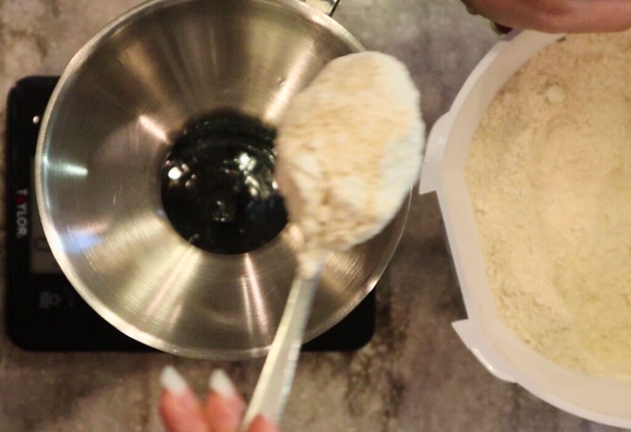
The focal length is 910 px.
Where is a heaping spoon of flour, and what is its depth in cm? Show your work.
Position in the image: (338, 183)
Edge pixels: (244, 426), (381, 55)
Span in the image = √((381 − 244)² + (426 − 55)²) = 395 px
Actual span ≈ 16.4 cm
Depth = focal length × actual span / span in the image = 910 × 16.4 / 395 = 37.8 cm
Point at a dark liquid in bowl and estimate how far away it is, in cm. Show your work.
Position in the image: (223, 185)
Edge pixels: (217, 113), (231, 252)
Span in the image = √((231 − 217)² + (252 − 113)²) = 140 px
Actual span ≈ 7.7 cm
Depth = focal length × actual span / span in the image = 910 × 7.7 / 140 = 50.0 cm
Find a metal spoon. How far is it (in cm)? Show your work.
Position in the image: (283, 350)
Edge pixels: (245, 431), (322, 259)
Span in the image = √((322 − 245)² + (431 − 259)²) = 188 px
Actual span ≈ 8.0 cm
Depth = focal length × actual span / span in the image = 910 × 8.0 / 188 = 38.7 cm
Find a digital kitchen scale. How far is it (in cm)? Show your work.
Position in the image: (43, 275)
Edge pixels: (7, 215), (356, 349)
Span in the image = √((356 − 7)² + (349 − 215)²) = 374 px
Actual span ≈ 19.9 cm
Depth = focal length × actual span / span in the image = 910 × 19.9 / 374 = 48.4 cm
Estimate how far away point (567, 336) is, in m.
0.48
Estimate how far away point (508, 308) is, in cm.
47.4
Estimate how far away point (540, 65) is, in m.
0.48
